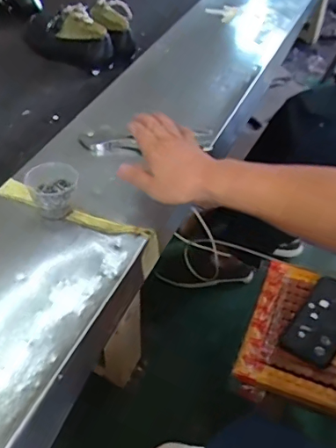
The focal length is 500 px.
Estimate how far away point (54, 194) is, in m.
0.620
